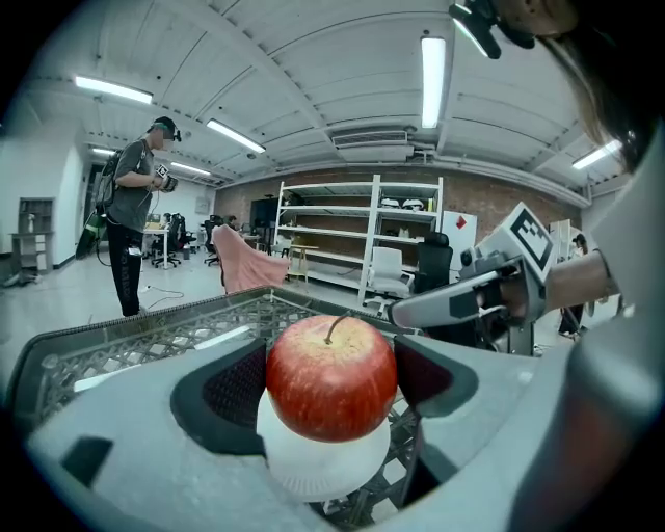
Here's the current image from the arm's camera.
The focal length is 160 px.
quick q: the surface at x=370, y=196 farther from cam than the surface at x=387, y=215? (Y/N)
Y

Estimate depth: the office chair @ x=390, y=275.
approx. 2.29 m

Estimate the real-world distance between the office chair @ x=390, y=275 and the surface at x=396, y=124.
approx. 2.53 m

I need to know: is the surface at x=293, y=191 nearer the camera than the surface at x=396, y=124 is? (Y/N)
N

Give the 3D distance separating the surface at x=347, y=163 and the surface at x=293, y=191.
approx. 1.36 m

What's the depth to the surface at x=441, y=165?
approx. 2.29 m

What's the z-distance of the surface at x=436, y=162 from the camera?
approx. 2.28 m

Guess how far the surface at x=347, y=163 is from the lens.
approx. 3.13 m

